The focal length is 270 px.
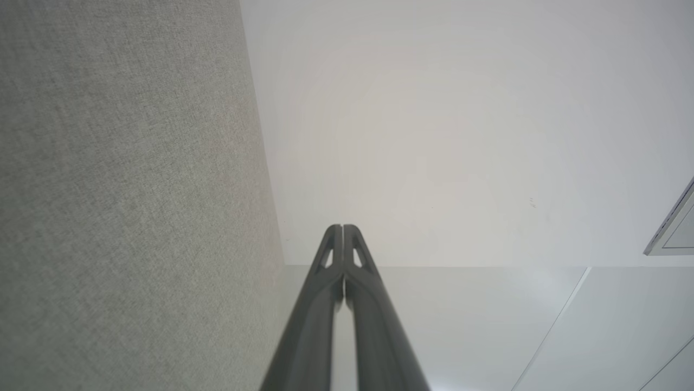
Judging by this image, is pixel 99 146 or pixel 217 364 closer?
pixel 99 146

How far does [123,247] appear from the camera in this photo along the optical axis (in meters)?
0.16

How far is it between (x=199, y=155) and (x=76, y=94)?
0.350 feet

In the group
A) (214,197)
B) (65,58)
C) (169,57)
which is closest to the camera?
(65,58)

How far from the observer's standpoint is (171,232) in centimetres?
19.7

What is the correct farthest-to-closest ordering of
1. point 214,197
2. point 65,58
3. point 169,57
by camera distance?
point 214,197, point 169,57, point 65,58

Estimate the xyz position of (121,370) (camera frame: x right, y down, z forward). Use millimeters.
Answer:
(-138, 113, 156)

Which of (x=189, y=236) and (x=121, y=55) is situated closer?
(x=121, y=55)

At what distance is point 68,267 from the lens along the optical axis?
12.7 centimetres

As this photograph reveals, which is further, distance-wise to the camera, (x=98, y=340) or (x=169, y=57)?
(x=169, y=57)

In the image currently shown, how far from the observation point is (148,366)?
17.6 centimetres

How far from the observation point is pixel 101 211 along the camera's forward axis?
143 millimetres

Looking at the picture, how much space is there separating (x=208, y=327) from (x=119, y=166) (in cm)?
17.1

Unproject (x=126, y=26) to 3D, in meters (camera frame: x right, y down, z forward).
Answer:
(-0.133, -0.098, 0.155)

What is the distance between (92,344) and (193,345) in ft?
0.32

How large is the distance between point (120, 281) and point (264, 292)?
0.26 metres

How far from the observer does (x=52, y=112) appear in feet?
0.38

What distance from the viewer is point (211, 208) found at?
25.1 centimetres

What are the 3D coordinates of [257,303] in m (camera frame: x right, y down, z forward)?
(-0.120, 0.158, 0.365)

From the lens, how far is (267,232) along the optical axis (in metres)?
0.41

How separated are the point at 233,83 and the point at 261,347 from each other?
1.180 feet

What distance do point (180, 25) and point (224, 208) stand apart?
16.5 centimetres

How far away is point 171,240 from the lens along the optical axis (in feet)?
0.65
